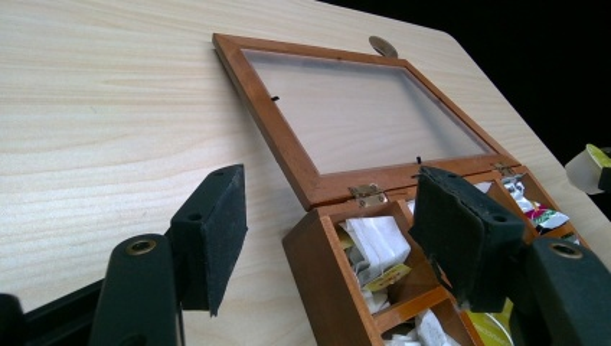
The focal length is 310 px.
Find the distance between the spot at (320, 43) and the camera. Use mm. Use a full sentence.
The distance between the lens and the spot at (320, 43) is 375 millimeters.
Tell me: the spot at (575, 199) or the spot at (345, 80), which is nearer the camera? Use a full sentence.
Depth-wise, of the spot at (575, 199) and the spot at (345, 80), the nearer is the spot at (345, 80).
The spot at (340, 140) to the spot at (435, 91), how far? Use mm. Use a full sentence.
The distance separating the spot at (340, 140) and the spot at (435, 91) is roughly 172 millimeters.
